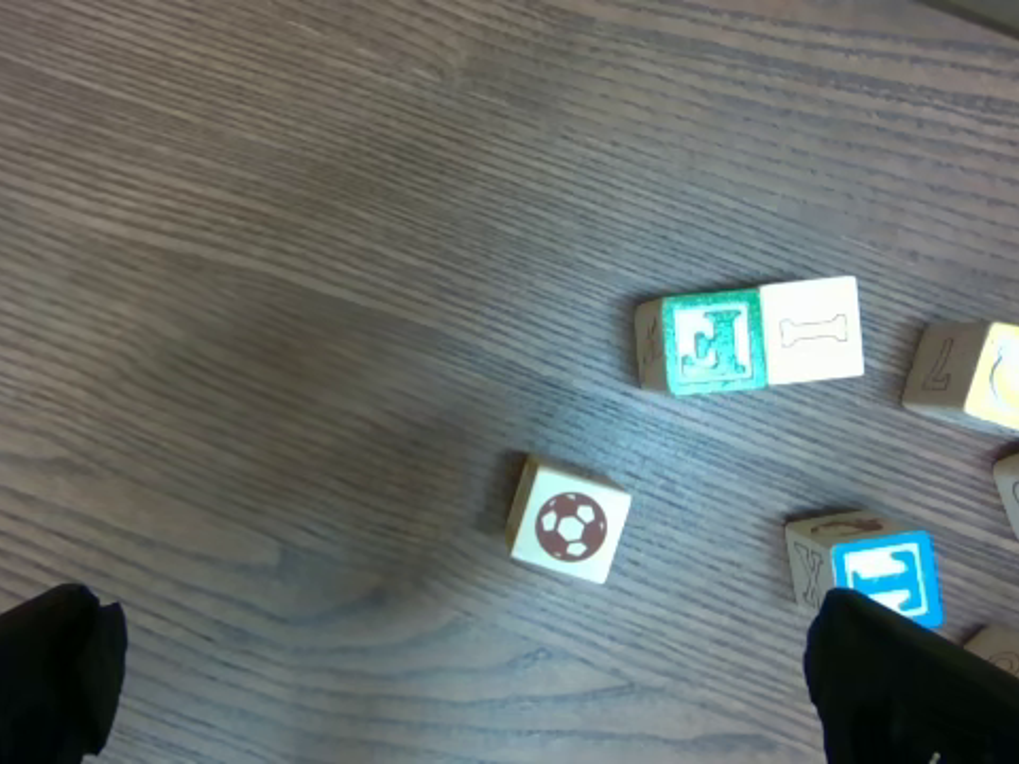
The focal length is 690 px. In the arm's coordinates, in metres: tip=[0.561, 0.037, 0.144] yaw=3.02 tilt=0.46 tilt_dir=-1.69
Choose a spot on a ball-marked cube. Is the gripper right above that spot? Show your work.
Ball-marked cube: at (567, 521)
Spot straight below the gripper: (435, 479)
Offset right in the picture ≈ 0.040 m
Offset up in the picture ≈ -0.008 m
Picture right, in the arm's axes = (cos(yaw), sin(yaw)) = (cos(3.02), sin(3.02)) = (-0.993, 0.121)
Picture up, in the arm's axes = (-sin(yaw), cos(yaw)) = (-0.121, -0.993)
Move = offset right × picture right + offset up × picture up = 0.040 × (-0.993, 0.121) + (-0.008) × (-0.121, -0.993) = (-0.039, 0.013) m
Target = tip + move = (0.561, 0.037) + (-0.039, 0.013) = (0.522, 0.050) m
Length of the move = √((-0.039)² + 0.013²) = 0.041 m
Lined up (within 0.02 m)? 0.041 ≥ 0.02, so no
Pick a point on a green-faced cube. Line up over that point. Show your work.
Green-faced cube: at (699, 330)
Spot straight below the gripper: (435, 479)
Offset right in the picture ≈ 0.080 m
Offset up in the picture ≈ 0.050 m
Picture right, in the arm's axes = (cos(yaw), sin(yaw)) = (cos(3.02), sin(3.02)) = (-0.993, 0.121)
Picture up, in the arm's axes = (-sin(yaw), cos(yaw)) = (-0.121, -0.993)
Move = offset right × picture right + offset up × picture up = 0.080 × (-0.993, 0.121) + 0.050 × (-0.121, -0.993) = (-0.085, -0.040) m
Target = tip + move = (0.561, 0.037) + (-0.085, -0.040) = (0.476, -0.003) m
Length of the move = √((-0.085)² + (-0.040)²) = 0.094 m
Lined up before the move (within 0.02 m)? 0.094 ≥ 0.02, so no
